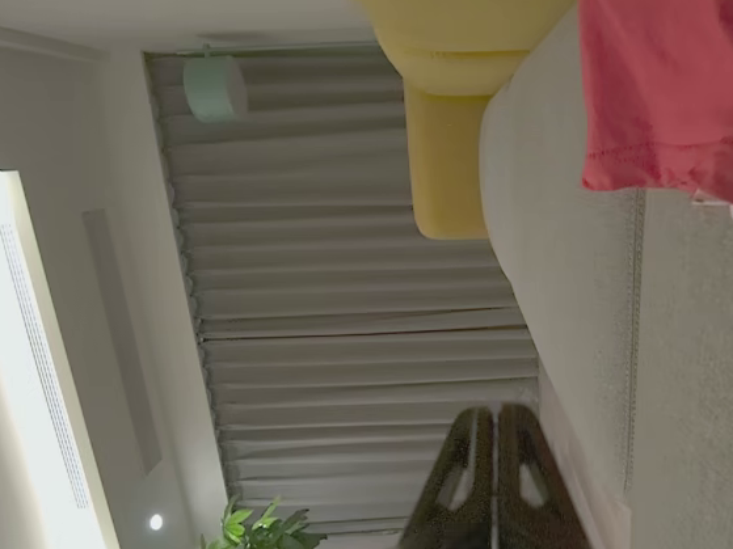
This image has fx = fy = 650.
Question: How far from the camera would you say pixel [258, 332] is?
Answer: 4.02 m

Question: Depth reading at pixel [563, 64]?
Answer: 0.76 m

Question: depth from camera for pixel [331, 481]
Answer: 4.15 m

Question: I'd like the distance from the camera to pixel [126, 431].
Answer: 3.61 m

